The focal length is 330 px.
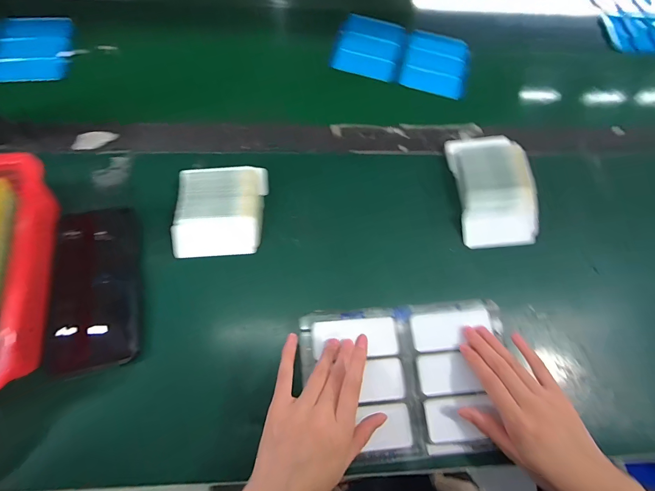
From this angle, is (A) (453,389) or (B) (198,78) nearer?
(A) (453,389)

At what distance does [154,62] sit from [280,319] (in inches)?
16.03

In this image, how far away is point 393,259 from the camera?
38.5cm

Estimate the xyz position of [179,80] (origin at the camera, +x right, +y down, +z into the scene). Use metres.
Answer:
(-0.218, -0.243, 0.481)

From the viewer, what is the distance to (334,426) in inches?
9.87

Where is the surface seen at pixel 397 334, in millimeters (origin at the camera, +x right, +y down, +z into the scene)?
(70, 89, 328)

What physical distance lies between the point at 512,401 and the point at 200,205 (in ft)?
1.148

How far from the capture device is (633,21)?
0.557 meters

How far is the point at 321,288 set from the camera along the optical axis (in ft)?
1.230

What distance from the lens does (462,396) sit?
314mm

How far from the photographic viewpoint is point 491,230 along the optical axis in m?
0.382

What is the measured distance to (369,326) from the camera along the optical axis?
328 millimetres

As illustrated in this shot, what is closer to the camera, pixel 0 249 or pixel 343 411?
pixel 343 411

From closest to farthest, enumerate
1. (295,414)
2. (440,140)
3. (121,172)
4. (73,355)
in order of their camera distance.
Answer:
(295,414)
(73,355)
(121,172)
(440,140)

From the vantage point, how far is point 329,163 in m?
0.405

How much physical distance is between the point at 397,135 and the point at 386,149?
3.2 centimetres

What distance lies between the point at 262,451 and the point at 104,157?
0.373 meters

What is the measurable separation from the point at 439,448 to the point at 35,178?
0.469 m

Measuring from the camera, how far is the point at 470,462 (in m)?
0.308

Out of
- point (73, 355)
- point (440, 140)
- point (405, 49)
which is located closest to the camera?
point (73, 355)

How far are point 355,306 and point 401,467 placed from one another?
0.517 ft

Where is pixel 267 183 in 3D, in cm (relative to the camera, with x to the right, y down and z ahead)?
(-7.1, -7.4, 39.1)

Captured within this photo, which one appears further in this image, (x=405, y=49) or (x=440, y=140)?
(x=405, y=49)
